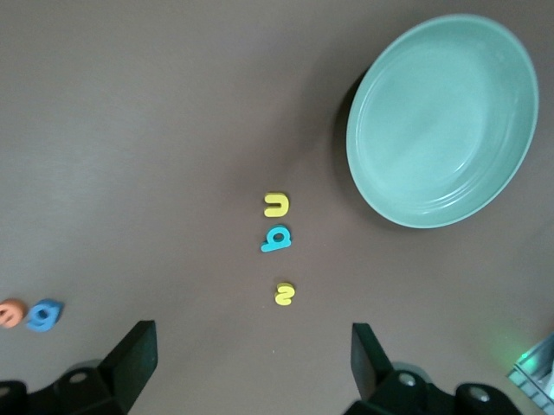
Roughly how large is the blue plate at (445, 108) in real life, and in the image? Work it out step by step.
True span ≈ 19.9 cm
Edge pixels: (364, 198), (519, 43)
Span in the image = √((519 − 364)² + (198 − 43)²) = 219 px
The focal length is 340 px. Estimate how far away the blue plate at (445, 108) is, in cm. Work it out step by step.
Distance from the camera = focal length × true span ÷ span in the image = 340 × 19.9 ÷ 219 = 30.9 cm
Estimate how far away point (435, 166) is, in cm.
35.4
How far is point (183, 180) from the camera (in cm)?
32.3
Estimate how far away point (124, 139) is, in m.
0.30
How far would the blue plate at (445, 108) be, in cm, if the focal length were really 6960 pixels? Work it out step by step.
Distance from the camera = focal length × true span ÷ span in the image = 6960 × 19.9 ÷ 219 = 632.4 cm
